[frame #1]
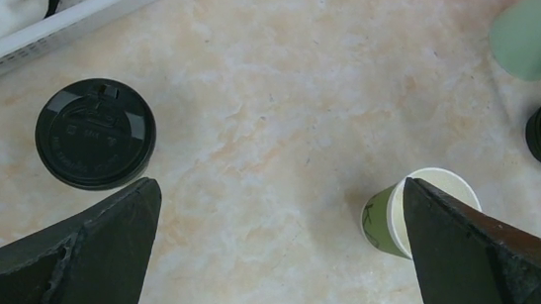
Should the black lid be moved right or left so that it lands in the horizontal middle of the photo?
Right.
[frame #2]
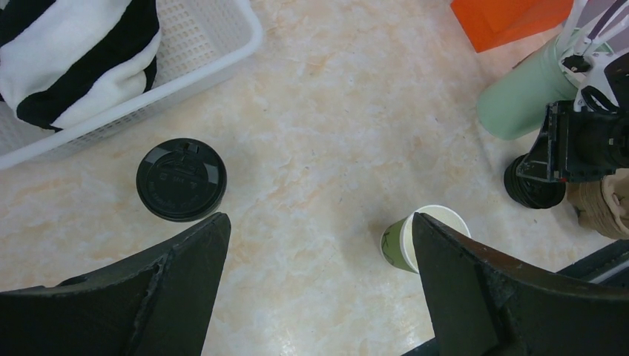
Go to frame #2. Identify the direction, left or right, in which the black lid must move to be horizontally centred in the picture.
Right.
